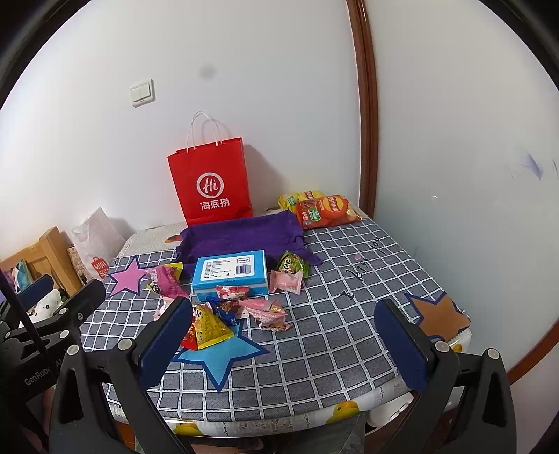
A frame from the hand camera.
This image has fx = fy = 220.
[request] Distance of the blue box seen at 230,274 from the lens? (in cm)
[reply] ~42.0 cm
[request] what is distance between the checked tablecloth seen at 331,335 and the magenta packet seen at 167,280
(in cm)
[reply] ~35.7 cm
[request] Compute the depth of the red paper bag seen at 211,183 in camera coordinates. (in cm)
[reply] ~60.9 cm
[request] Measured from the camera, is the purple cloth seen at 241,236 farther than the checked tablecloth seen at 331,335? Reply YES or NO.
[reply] YES
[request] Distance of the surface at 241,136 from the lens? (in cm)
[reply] ~66.5 cm
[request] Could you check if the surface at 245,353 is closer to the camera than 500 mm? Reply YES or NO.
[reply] YES
